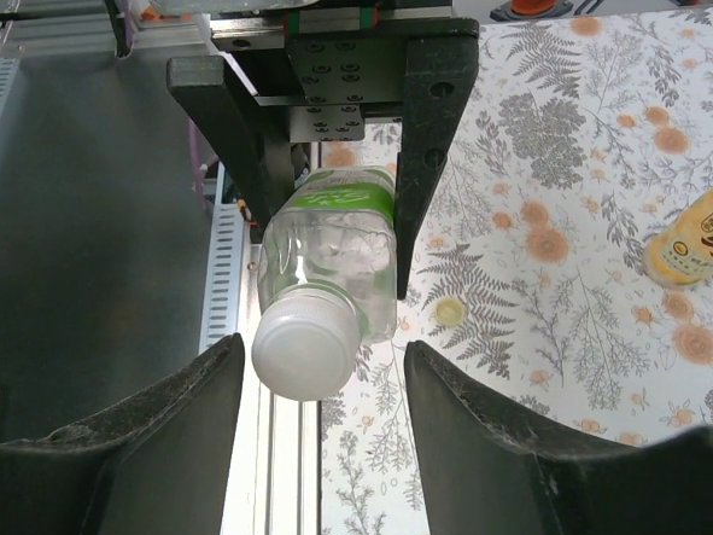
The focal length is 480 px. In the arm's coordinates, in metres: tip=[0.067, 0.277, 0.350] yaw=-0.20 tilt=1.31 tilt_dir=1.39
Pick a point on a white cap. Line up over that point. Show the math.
White cap: pixel (309, 337)
Going straight down, the gripper lands at: (323, 349)
Gap right in the image ≈ -0.003 m
Gap up in the image ≈ 0.001 m
Image right, in the arm's axes = (cos(yaw), sin(yaw)) = (cos(-0.20), sin(-0.20)) = (0.980, -0.199)
Image up, in the arm's axes = (-sin(yaw), cos(yaw)) = (0.199, 0.980)
Move = gap right · image right + gap up · image up = -0.003 · (0.980, -0.199) + 0.001 · (0.199, 0.980) = (-0.003, 0.002) m
Target = tip + move = (0.067, 0.277) + (-0.003, 0.002) = (0.064, 0.279) m
Length of the move = √((-0.003)² + 0.002²) = 0.004 m
Already lined up (within 0.02 m)? 0.004 < 0.02, so yes
